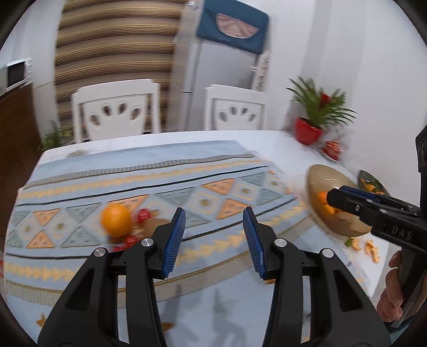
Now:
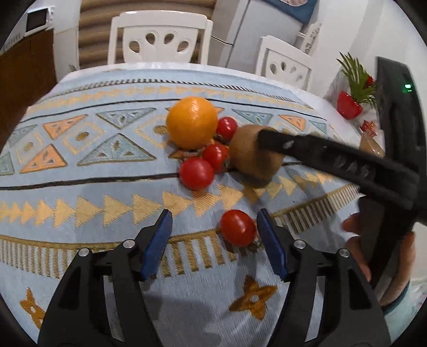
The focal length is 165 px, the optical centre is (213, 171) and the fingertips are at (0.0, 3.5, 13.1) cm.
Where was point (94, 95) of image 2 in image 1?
[61, 190]
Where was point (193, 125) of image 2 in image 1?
[114, 226]
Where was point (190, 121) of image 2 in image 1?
[112, 224]
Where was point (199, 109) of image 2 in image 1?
[115, 216]
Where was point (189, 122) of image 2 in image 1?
[111, 225]
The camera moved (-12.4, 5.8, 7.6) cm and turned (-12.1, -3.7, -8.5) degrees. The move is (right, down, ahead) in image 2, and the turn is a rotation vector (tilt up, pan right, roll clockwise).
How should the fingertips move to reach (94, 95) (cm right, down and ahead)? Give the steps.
Match in image 1: (61, 190)
Lens distortion: too large to triangulate
Depth ≈ 19.0 cm
Right of the camera ≈ -19.0 cm
Down from the camera ≈ -12.0 cm
Offset = (right, down, depth) - fingertips = (-19.0, -12.0, 19.0) - (0.0, 3.5, 13.1) = (-19.0, -15.5, 5.9) cm
Between the fingers? no
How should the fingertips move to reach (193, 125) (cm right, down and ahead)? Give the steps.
Match in image 1: (114, 226)
Lens distortion: too large to triangulate
Depth ≈ 14.6 cm
Right of the camera = (x - centre x) · depth / focal length = (193 - 213) · 14.6 / 165 = -1.8 cm
Down from the camera = (y - centre y) · depth / focal length = (125 - 171) · 14.6 / 165 = -4.1 cm
Offset = (right, down, depth) - fingertips = (-1.8, -4.1, 14.6) - (0.0, 3.5, 13.1) = (-1.8, -7.6, 1.5) cm
Between the fingers? no
